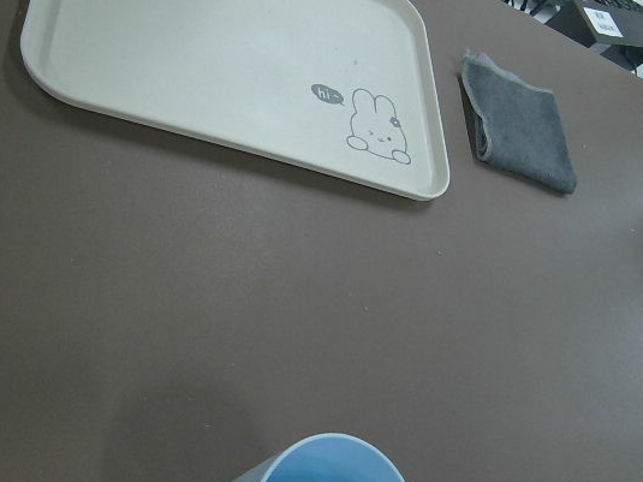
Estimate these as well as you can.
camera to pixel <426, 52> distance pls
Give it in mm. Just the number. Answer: 507
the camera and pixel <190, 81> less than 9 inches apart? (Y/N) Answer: N
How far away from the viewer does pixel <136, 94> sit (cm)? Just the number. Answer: 34
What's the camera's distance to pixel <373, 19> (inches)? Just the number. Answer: 20
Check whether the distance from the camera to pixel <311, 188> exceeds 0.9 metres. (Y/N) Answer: N
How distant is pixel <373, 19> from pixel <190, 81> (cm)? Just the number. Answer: 21
